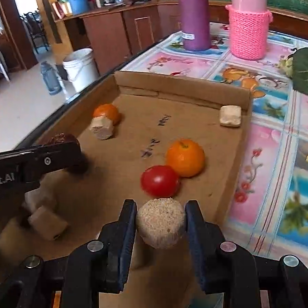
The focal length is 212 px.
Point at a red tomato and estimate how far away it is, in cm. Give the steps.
Pixel: (160, 181)
Opposite edges: (140, 181), (180, 181)
Apparent size = 180 - 140 = 40 px
True size ≈ 3.3 cm
Distance = focal length × true size / apparent size = 212 × 3.3 / 40 = 17.5 cm
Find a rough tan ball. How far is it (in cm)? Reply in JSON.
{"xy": [161, 223], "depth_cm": 10.6}
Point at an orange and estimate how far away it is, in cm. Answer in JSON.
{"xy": [185, 157], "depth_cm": 18.2}
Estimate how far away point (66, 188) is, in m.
0.21
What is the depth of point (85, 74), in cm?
172.3
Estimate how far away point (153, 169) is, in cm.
17.6
